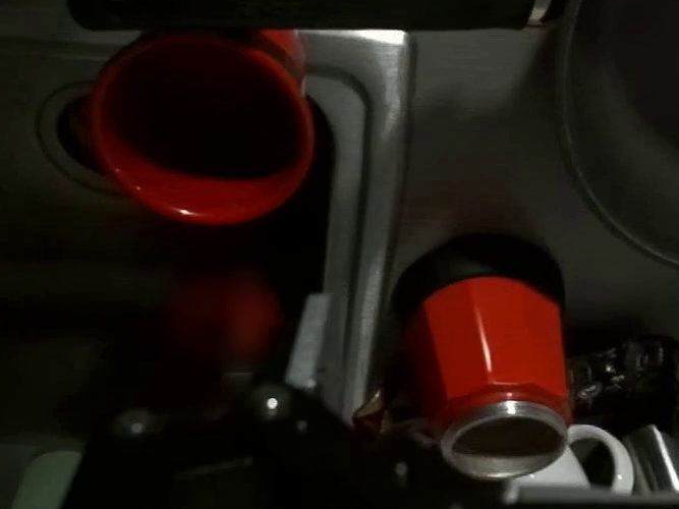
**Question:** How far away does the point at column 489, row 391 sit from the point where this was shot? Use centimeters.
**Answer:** 41.8

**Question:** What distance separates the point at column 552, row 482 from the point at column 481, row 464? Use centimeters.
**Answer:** 11.3

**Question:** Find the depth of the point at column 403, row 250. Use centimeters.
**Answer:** 48.2

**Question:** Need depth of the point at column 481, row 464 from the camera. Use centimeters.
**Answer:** 45.6

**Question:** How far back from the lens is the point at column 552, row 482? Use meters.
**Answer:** 0.538

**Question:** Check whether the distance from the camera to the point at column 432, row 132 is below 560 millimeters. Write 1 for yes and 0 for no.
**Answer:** 1

